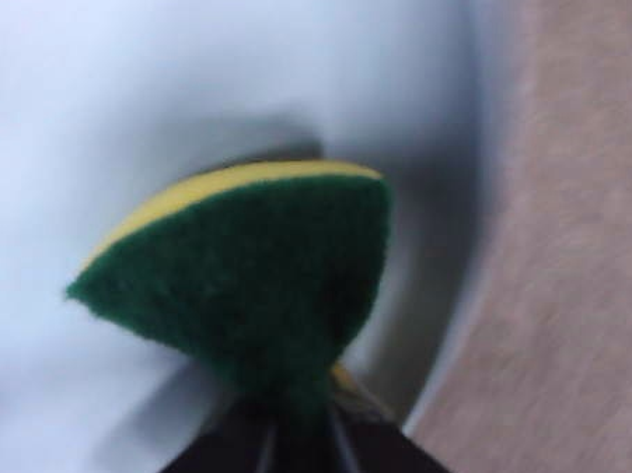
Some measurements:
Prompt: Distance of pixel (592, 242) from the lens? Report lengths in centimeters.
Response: 29.0 centimeters

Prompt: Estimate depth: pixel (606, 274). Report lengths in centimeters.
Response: 29.0 centimeters

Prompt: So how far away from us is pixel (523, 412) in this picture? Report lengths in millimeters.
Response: 266 millimeters

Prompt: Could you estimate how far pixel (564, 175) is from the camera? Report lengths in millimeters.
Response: 288 millimeters

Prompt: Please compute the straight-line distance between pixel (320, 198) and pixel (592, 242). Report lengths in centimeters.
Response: 19.0 centimeters

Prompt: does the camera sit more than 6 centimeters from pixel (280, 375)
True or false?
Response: True

